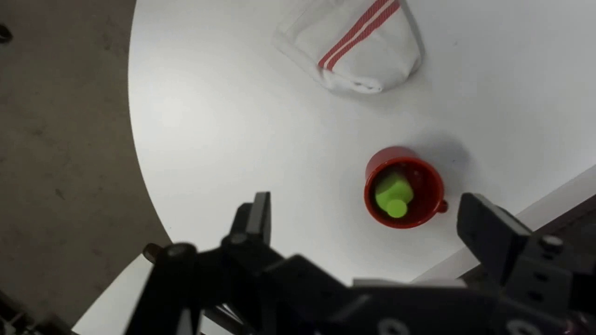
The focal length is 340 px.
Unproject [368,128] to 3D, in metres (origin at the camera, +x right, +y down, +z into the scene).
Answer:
(0.100, -0.057, 0.489)

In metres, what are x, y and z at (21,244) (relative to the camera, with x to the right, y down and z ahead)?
(-1.368, 0.378, 1.690)

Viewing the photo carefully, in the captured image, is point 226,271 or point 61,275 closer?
point 226,271

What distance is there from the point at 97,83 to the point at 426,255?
54.87 inches

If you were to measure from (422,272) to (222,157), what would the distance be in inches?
14.73

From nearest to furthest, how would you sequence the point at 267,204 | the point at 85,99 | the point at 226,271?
the point at 226,271 < the point at 267,204 < the point at 85,99

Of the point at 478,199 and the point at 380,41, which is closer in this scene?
the point at 478,199

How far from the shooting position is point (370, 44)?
42.5 cm

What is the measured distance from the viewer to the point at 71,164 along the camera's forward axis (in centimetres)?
150.8

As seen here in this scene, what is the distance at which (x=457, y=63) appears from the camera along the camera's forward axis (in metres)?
0.460

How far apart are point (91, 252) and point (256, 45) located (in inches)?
63.22

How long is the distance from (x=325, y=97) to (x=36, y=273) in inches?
77.20

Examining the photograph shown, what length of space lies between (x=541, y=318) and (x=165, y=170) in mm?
549

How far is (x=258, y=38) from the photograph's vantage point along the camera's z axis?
1.546 ft

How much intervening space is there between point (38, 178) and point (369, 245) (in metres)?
1.642

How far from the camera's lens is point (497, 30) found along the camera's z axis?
44.3 cm

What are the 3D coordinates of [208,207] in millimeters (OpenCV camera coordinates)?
(-152, 67, 575)

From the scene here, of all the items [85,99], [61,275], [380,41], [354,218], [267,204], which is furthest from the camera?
[61,275]

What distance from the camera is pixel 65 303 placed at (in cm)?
177.4

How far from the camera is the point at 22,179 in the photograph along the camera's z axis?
1.572m

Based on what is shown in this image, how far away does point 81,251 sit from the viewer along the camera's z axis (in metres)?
1.651

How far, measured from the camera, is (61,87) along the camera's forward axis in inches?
55.29

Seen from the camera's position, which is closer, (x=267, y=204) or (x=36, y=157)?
(x=267, y=204)
